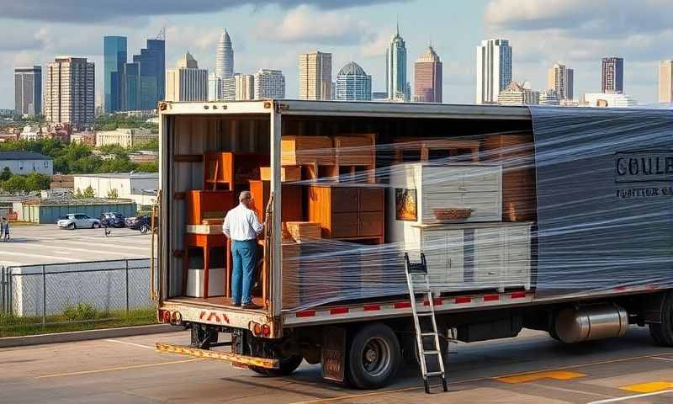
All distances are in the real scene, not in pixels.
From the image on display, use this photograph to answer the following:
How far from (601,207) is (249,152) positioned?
509 cm

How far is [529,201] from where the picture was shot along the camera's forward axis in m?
16.4

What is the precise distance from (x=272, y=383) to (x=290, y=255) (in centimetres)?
217

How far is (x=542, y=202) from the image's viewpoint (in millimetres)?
16359

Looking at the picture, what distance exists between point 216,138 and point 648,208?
6474mm

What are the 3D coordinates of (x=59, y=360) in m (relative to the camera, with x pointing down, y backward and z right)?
(2.34, -17.91, -4.10)

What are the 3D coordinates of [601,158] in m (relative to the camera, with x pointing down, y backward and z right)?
(-0.61, -17.11, 3.75)

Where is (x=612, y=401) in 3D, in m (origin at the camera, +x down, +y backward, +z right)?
(2.31, -13.98, 3.18)

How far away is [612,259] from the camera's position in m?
17.2

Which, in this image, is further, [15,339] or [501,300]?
[15,339]

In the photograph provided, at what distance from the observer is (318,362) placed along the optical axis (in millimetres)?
15023

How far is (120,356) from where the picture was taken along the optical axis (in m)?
18.3

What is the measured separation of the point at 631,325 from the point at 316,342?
8.35 m

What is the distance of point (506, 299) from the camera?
15.9 meters

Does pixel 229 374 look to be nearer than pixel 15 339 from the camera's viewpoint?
Yes

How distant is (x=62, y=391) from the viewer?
587 inches

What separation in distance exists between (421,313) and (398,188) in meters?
1.60

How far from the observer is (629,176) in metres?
17.5

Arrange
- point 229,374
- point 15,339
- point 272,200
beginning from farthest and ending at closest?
point 15,339
point 229,374
point 272,200

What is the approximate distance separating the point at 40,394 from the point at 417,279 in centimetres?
482

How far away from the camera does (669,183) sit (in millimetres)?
17969

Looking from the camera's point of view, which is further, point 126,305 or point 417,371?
point 126,305

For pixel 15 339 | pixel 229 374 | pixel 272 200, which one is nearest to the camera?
pixel 272 200
